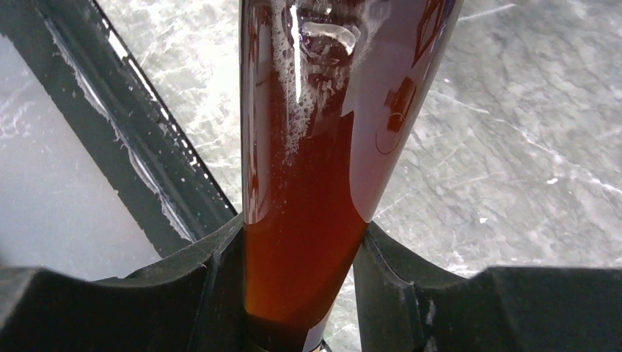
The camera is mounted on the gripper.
* **sensor-to-point 552,250 distance:** 29.0 centimeters.
* **point 356,193 observed depth:** 10.3 centimeters.
* **point 510,89 depth value:** 27.5 centimeters.
* **estimated depth of point 312,286:** 11.8 centimeters.
* **point 395,111 camera depth:** 9.2 centimeters.
* **more distant: point 274,161 or point 65,35:** Point 65,35.
* **point 395,111 → point 510,89 length:** 24.0 centimeters.
